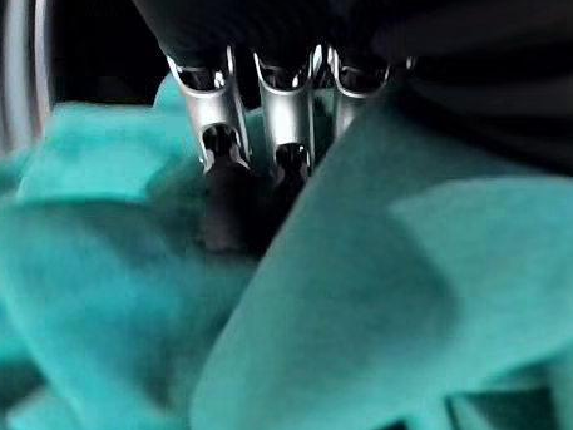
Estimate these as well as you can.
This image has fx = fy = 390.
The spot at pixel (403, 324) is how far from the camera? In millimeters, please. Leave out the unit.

60

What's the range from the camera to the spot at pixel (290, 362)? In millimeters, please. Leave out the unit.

71

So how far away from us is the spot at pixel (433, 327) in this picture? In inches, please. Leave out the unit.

2.3

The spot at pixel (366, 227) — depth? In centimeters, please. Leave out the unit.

7.4

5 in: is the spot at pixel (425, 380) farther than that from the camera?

No.

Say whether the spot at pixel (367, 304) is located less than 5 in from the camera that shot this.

Yes.

